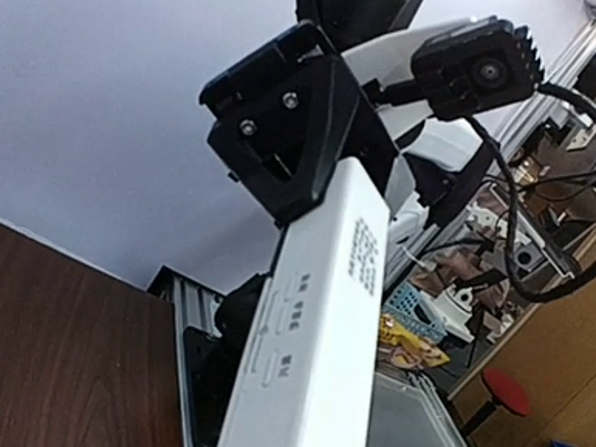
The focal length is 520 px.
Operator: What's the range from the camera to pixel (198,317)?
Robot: 693 millimetres.
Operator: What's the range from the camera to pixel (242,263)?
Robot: 753 millimetres.
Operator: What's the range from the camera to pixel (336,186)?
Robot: 166 millimetres.
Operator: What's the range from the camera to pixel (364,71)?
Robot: 238 millimetres.
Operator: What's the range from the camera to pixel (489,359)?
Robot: 2841 millimetres.
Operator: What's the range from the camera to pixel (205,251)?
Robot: 731 millimetres.
